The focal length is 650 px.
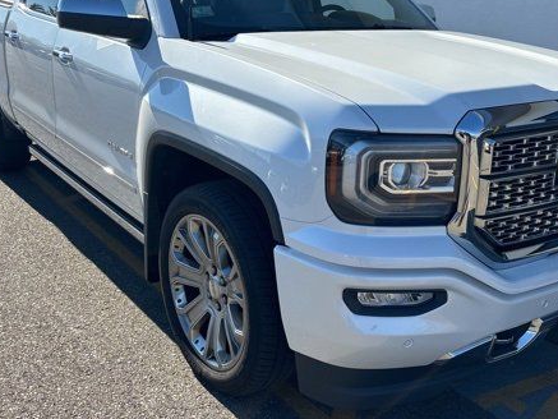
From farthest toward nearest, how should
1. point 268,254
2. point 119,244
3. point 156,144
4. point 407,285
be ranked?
1. point 119,244
2. point 156,144
3. point 268,254
4. point 407,285

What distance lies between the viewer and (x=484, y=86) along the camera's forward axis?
2.23 metres

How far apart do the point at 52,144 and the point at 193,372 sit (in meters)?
2.09

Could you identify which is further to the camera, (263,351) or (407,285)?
(263,351)

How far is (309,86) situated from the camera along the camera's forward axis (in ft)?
7.23

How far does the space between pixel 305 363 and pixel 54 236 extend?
2.78 meters

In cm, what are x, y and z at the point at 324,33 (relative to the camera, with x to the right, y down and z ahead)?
(23, -88, 319)

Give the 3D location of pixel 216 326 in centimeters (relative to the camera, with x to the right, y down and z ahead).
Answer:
(-26, 49, 278)

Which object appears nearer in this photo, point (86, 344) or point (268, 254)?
point (268, 254)

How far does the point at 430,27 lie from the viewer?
3.90m

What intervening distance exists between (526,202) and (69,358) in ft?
7.03

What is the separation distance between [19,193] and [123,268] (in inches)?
72.7

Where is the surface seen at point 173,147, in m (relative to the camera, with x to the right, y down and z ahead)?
(-0.46, -0.27, 2.84)

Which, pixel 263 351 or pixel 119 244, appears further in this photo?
pixel 119 244

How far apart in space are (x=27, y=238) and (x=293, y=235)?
2.90m

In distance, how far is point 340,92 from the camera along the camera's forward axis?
2.14m

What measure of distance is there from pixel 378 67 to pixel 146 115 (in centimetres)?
111

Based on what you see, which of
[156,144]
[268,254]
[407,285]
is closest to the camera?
[407,285]

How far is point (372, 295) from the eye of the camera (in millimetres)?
2076

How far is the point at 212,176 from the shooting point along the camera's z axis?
2.90 m

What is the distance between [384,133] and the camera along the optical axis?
204cm

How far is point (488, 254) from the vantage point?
2.17 m

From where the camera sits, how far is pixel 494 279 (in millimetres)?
2123
